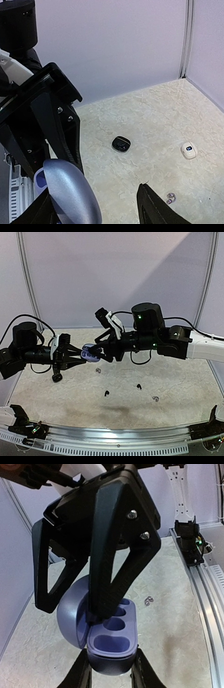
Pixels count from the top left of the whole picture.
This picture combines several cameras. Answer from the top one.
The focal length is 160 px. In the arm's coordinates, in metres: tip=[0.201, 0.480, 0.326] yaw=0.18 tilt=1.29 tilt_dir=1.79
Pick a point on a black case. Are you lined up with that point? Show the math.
Black case: pixel (121, 143)
Where the gripper would land, going straight down: (97, 193)
Offset right in the picture ≈ 0.035 m
Offset up in the picture ≈ 0.251 m
Picture right, in the arm's axes = (cos(yaw), sin(yaw)) = (cos(0.18), sin(0.18)) = (0.984, 0.179)
Picture up, in the arm's axes = (-sin(yaw), cos(yaw)) = (-0.179, 0.984)
Move = offset right · picture right + offset up · picture up = 0.035 · (0.984, 0.179) + 0.251 · (-0.179, 0.984) = (-0.010, 0.253) m
Target = tip + move = (0.201, 0.480) + (-0.010, 0.253) = (0.191, 0.733) m
Length of the move = √((-0.010)² + 0.253²) = 0.253 m
Lined up (within 0.02 m)? 0.253 ≥ 0.02, so no
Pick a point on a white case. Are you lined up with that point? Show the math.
White case: pixel (188, 150)
Where the gripper would land, going straight down: (97, 193)
Offset right in the picture ≈ 0.235 m
Offset up in the picture ≈ 0.190 m
Picture right, in the arm's axes = (cos(yaw), sin(yaw)) = (cos(0.18), sin(0.18)) = (0.984, 0.179)
Picture up, in the arm's axes = (-sin(yaw), cos(yaw)) = (-0.179, 0.984)
Move = offset right · picture right + offset up · picture up = 0.235 · (0.984, 0.179) + 0.190 · (-0.179, 0.984) = (0.197, 0.229) m
Target = tip + move = (0.201, 0.480) + (0.197, 0.229) = (0.398, 0.709) m
Length of the move = √(0.197² + 0.229²) = 0.302 m
Lined up (within 0.02 m)? 0.302 ≥ 0.02, so no
